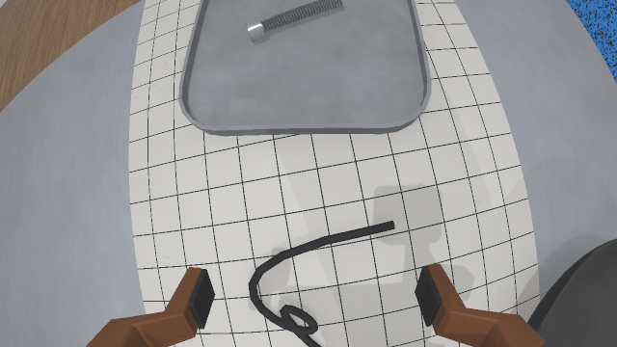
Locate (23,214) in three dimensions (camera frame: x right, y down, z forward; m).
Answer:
(-0.339, 0.049, 0.217)

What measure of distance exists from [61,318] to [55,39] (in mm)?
2555

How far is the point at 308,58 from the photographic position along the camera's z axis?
20.9 cm

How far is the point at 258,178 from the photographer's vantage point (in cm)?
19.8

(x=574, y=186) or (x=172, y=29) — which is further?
(x=172, y=29)

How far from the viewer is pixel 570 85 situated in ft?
0.62

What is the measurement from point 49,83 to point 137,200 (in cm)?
23.9

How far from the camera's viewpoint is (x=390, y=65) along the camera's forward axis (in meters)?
0.20

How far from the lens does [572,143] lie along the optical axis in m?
0.18

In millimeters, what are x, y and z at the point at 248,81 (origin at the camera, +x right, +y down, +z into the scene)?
(-47, -71, 210)

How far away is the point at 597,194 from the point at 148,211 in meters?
0.40

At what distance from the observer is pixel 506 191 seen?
0.18m

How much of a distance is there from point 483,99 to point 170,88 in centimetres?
26.2

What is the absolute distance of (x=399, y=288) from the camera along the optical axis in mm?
176

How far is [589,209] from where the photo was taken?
0.17 metres

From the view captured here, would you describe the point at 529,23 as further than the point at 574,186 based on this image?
Yes
